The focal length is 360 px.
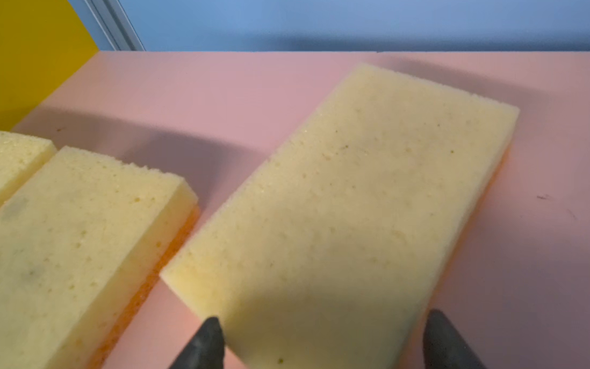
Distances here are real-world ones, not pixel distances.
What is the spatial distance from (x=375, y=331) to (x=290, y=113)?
11.1cm

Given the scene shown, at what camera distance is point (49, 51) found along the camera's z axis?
236 mm

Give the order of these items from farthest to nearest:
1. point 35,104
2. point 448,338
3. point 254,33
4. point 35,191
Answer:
point 254,33
point 35,104
point 35,191
point 448,338

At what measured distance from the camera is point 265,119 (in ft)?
0.601

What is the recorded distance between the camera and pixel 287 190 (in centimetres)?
12.4

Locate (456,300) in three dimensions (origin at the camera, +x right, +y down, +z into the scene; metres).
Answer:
(0.050, 0.032, 0.114)

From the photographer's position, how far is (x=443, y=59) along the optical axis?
0.584 feet

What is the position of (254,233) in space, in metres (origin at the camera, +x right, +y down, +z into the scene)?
(-0.012, 0.013, 0.117)

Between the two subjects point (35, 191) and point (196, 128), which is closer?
point (35, 191)

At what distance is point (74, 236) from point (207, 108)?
0.296 ft

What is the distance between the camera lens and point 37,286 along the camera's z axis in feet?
0.411

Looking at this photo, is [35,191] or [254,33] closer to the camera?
[35,191]

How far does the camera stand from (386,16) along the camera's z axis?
1.131 ft

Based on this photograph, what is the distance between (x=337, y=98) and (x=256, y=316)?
83 mm

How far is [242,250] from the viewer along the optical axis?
11.5 cm

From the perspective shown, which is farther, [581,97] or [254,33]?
[254,33]

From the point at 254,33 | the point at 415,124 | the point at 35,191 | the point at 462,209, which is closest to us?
the point at 462,209

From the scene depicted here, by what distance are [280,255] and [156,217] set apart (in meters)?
0.049

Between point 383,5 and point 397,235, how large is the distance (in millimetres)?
298

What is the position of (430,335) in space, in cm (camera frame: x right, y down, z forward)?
(3.2, 3.2, 8.8)

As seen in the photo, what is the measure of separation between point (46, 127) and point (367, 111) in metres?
0.194

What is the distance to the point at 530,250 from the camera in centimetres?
11.6

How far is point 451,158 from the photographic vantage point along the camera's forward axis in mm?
119
